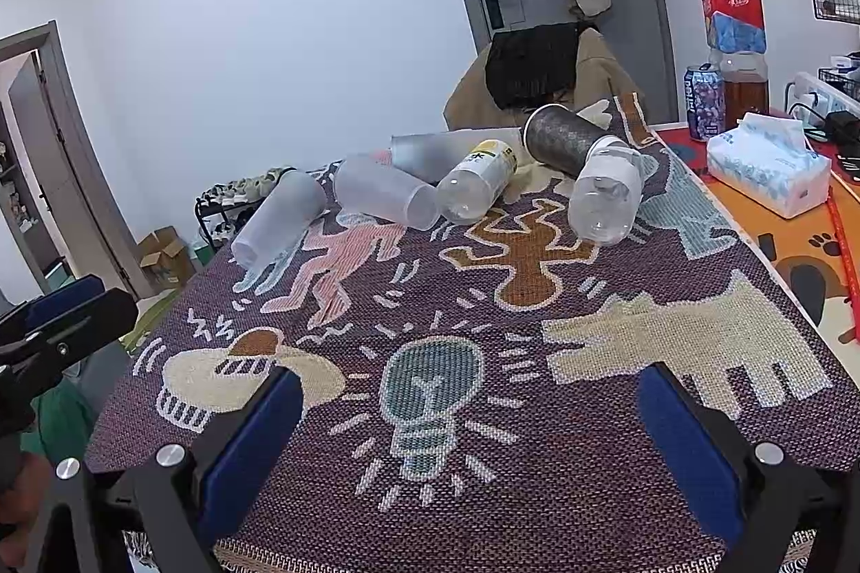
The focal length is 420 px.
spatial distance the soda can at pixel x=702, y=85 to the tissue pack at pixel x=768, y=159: 206 mm
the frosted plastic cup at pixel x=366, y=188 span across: 67 mm
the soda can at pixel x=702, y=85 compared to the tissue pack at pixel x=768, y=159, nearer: The tissue pack
